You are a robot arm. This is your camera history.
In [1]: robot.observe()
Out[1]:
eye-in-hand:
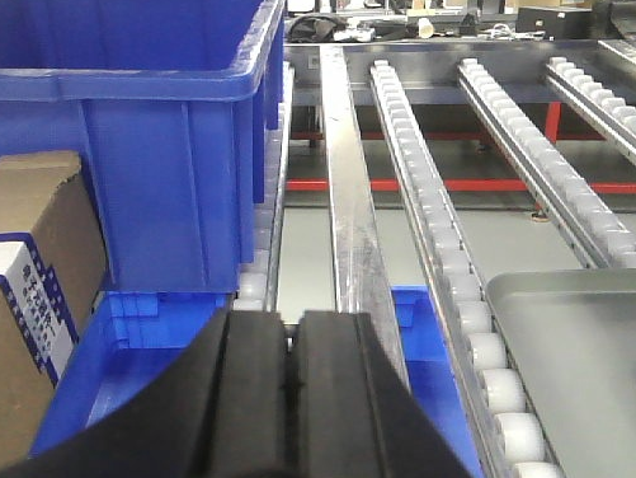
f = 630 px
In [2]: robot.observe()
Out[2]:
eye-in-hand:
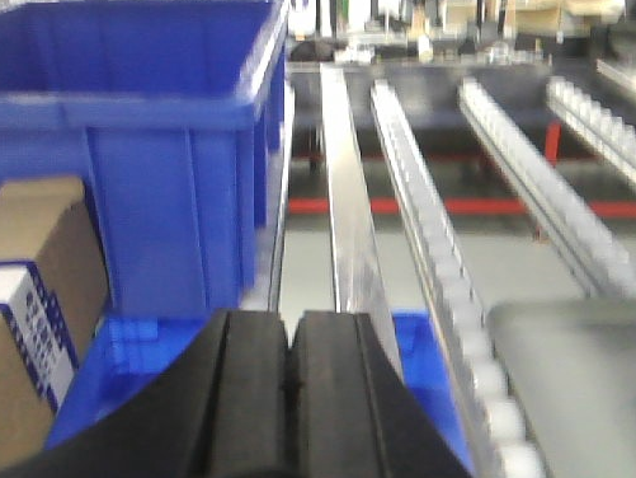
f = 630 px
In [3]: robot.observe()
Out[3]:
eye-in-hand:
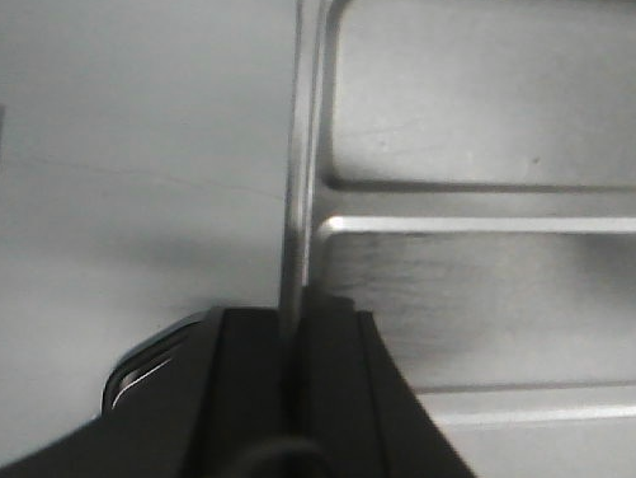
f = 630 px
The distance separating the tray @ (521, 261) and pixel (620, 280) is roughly 2.7 centimetres.
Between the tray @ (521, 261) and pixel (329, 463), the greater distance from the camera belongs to the tray @ (521, 261).
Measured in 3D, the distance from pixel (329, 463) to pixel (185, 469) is 1.7 centimetres.
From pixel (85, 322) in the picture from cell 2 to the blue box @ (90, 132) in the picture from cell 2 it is 12.3 centimetres.
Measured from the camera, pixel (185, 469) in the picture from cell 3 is 6.6 centimetres away.
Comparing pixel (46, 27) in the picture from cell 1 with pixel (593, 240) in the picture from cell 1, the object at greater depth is pixel (46, 27) in the picture from cell 1.
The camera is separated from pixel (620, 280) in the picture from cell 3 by 16.3 centimetres.
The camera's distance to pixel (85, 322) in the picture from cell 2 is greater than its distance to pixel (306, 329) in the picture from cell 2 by 29.5 centimetres.
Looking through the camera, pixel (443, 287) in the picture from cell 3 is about 15.3 centimetres away.
